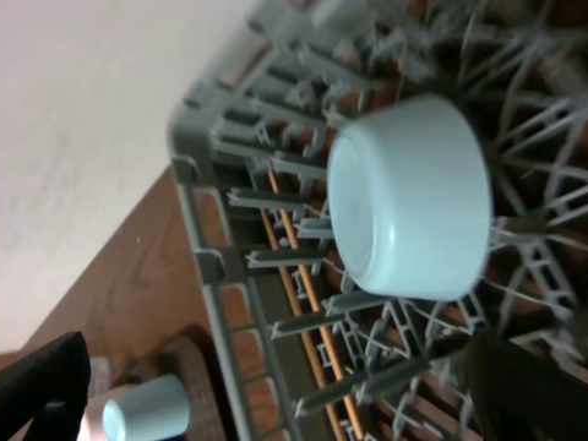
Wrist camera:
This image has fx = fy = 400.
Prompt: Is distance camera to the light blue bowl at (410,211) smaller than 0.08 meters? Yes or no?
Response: No

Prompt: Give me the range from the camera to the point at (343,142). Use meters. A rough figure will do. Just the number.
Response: 0.22

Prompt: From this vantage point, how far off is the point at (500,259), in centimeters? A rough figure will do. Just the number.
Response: 25

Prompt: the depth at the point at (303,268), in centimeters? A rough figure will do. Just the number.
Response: 35

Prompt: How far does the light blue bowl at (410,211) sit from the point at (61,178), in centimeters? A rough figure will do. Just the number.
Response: 47

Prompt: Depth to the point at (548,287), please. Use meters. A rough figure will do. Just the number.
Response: 0.23

